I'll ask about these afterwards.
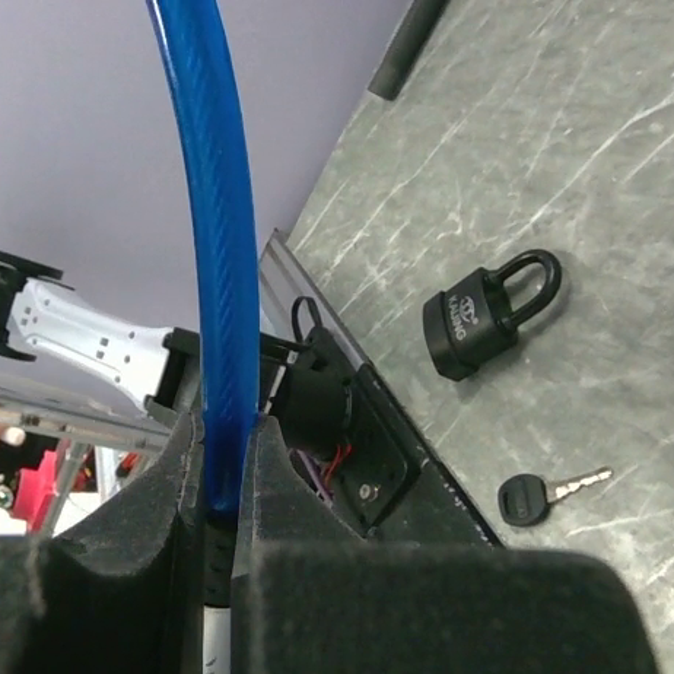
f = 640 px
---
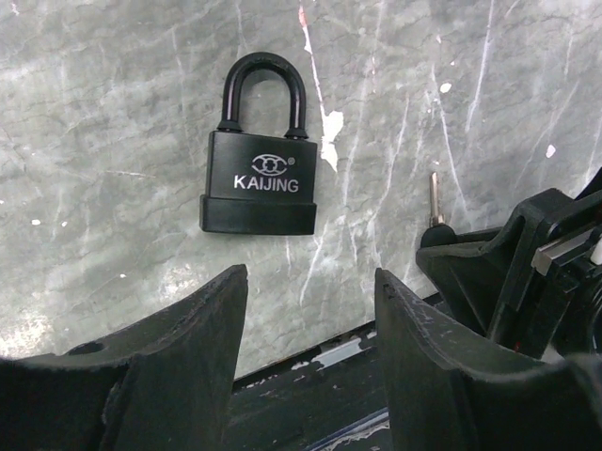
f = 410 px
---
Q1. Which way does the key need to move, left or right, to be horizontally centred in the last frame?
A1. left

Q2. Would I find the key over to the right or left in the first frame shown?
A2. right

